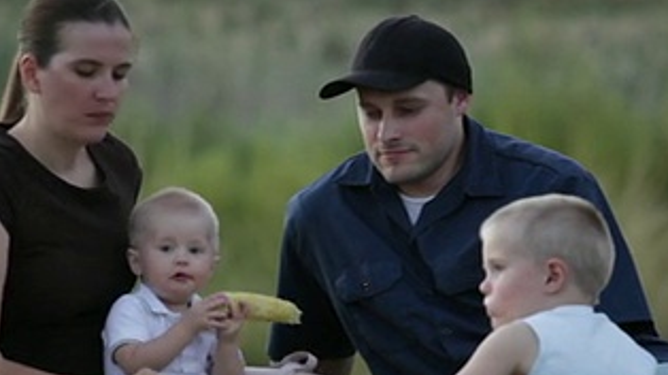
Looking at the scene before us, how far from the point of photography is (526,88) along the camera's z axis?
42.7 m

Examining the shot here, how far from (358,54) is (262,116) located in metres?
24.2

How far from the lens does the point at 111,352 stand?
20214 millimetres

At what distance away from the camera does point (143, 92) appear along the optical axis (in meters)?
46.2

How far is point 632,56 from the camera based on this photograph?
1820 inches

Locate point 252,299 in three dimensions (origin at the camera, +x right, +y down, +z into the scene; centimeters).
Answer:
(-30, 40, 2053)

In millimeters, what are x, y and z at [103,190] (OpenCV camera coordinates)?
(-840, 12, 20720)

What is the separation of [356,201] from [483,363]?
452 cm

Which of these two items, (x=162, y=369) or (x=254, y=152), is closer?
(x=162, y=369)

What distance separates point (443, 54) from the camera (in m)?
21.2

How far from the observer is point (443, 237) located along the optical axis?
2166 centimetres

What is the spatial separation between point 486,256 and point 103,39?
7.59 ft

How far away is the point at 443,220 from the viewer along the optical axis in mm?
21656

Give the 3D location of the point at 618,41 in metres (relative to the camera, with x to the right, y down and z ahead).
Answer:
(2.33, -1.19, 46.61)

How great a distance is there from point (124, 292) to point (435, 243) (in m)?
1.44

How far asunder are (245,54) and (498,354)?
2998cm

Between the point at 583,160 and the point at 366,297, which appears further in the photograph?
the point at 583,160

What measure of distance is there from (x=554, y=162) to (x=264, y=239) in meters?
21.2

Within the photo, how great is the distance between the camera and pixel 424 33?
69.8ft

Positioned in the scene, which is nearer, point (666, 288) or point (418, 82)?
point (418, 82)

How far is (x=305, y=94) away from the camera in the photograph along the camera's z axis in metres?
45.8
